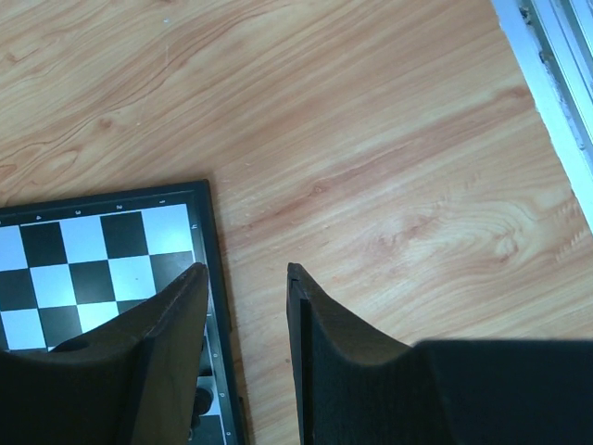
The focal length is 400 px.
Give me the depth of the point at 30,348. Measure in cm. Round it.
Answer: 29 centimeters
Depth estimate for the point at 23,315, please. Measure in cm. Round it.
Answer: 28 centimeters
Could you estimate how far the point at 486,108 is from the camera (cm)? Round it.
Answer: 27 centimeters
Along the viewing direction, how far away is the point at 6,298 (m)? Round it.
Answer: 0.28 meters
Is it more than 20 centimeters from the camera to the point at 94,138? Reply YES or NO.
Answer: YES
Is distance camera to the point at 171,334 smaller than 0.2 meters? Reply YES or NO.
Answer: YES
